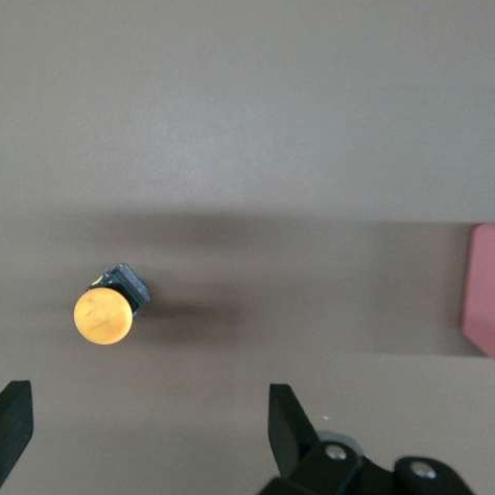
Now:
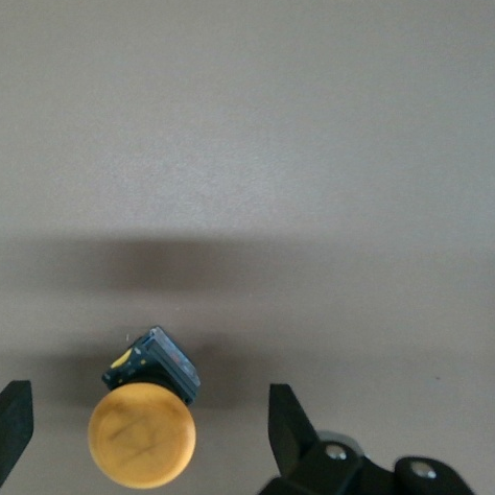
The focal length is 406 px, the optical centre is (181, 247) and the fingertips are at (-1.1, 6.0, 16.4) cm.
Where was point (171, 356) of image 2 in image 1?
[131, 282]
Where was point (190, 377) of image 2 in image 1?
[142, 294]
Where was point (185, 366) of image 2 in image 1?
[140, 288]
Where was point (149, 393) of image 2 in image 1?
[107, 293]
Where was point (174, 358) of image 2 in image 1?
[133, 283]
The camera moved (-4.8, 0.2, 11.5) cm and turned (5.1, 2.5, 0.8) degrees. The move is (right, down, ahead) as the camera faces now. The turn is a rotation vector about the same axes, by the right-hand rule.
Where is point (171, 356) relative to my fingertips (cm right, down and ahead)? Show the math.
Match in image 1: (131, 282)
Lens distortion: small
With the camera's turn undone = (131, 282) rotated by (-5.1, -2.5, -0.8) degrees = (113, 320)
Shift in x = 113 - 171 = -58 px
Pixels from centre = 113 - 181 = -68 px
Depth = (focal length * move right - pixels from centre * move ahead) / shift = (406 * (-4.8) - (-68) * 11.5) / (-58) = (-1948.8 - (-782)) / (-58) = -1166.8 / (-58) = 20.1 cm
Right of the camera = (x - centre x) * depth / focal length = (171 - 181) * 20.1 / 406 = -0.5 cm
Down from the camera = (y - centre y) * depth / focal length = (356 - 247) * 20.1 / 406 = 5.4 cm
Offset = (right, down, depth) - fingertips = (-0.5, 5.4, 20.1) - (-1.1, 6.0, 16.4) = (0.6, -0.6, 3.7) cm
Between the fingers? no
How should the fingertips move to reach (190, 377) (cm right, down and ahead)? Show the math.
Match in image 1: (142, 294)
Lens distortion: small
With the camera's turn undone = (142, 294) rotated by (-5.1, -2.5, -0.8) degrees = (124, 332)
Shift in x = 124 - 190 = -66 px
Pixels from centre = 124 - 181 = -57 px
Depth = (focal length * move right - pixels from centre * move ahead) / shift = (406 * (-4.8) - (-57) * 11.5) / (-66) = (-1948.8 - (-655.5)) / (-66) = -1293.3 / (-66) = 19.6 cm
Right of the camera = (x - centre x) * depth / focal length = (190 - 181) * 19.6 / 406 = 0.4 cm
Down from the camera = (y - centre y) * depth / focal length = (377 - 247) * 19.6 / 406 = 6.3 cm
Offset = (right, down, depth) - fingertips = (0.4, 6.3, 19.6) - (-1.1, 6.0, 16.4) = (1.5, 0.3, 3.2) cm
Between the fingers? no
